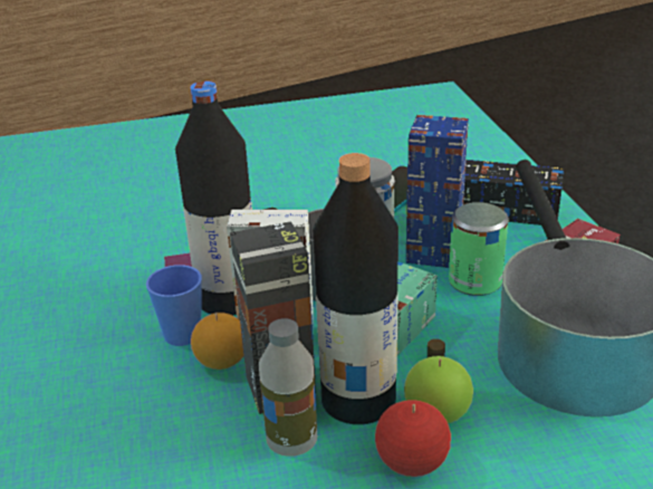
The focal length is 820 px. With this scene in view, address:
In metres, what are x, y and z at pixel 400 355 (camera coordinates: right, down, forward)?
(0.092, 0.139, 1.024)

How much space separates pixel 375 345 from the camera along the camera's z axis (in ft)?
2.848

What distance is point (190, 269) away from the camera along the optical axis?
1.053 meters

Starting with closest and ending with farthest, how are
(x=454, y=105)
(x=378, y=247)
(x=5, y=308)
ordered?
(x=378, y=247)
(x=5, y=308)
(x=454, y=105)

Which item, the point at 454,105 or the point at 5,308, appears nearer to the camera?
the point at 5,308

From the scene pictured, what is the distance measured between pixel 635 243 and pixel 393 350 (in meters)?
2.119

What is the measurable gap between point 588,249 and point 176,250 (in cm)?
60.0

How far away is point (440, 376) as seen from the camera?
0.887 meters

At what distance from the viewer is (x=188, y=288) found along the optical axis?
106.8 cm

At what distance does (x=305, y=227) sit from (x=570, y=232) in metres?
0.454

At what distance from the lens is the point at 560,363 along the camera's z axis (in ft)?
2.940

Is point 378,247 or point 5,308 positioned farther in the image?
point 5,308

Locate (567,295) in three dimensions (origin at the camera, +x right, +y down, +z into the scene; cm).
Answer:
(31.4, 6.6, 106.8)

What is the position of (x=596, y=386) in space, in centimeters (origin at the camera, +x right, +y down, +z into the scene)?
(29.6, 15.6, 89.8)

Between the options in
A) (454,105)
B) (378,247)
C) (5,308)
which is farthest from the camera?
(454,105)

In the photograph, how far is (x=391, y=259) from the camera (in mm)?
826

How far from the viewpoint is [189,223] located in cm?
104.6

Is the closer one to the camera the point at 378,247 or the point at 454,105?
the point at 378,247

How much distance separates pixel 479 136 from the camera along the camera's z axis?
1.556 meters

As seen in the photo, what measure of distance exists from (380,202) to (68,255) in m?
0.629

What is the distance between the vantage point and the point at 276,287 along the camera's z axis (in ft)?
2.819

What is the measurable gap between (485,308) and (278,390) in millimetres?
376

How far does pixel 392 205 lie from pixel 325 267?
1.404 ft
